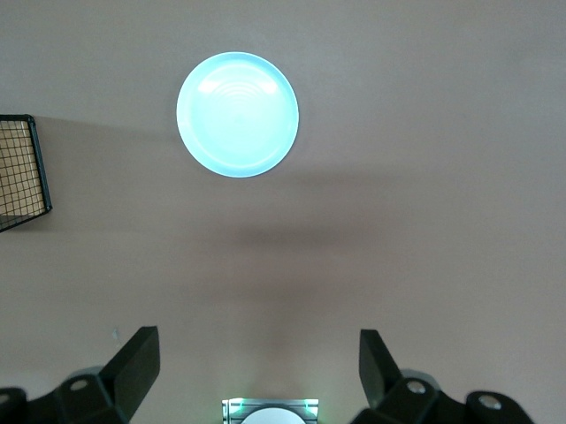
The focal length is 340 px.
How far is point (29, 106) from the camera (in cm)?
53.0
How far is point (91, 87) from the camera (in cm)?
52.3
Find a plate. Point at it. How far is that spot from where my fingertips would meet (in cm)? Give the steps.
Where the fingertips would meet: pixel (262, 337), depth: about 16.4 cm
Plate: pixel (236, 102), depth: about 53.0 cm
Forward = object depth - fingertip depth = 53.0 - 16.4 = 36.6 cm
Right of the fingertips: about -6.5 cm
Down from the fingertips: about -23.3 cm
Straight-line distance = sqrt(forward^2 + right^2 + down^2) = sqrt(36.6^2 + (-6.5)^2 + (-23.3)^2) = 43.9 cm
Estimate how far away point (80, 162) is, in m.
0.556
